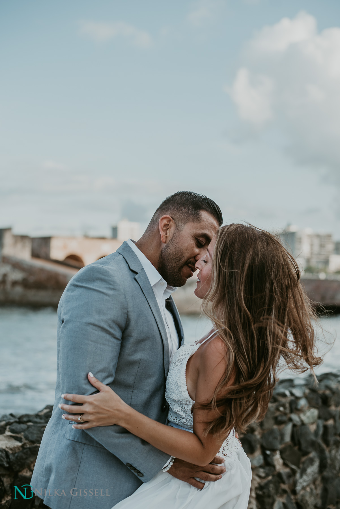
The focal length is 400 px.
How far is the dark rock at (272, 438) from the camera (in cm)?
317.8
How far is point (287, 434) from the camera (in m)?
3.289
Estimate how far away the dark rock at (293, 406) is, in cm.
342.8
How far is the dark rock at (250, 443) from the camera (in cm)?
306.4
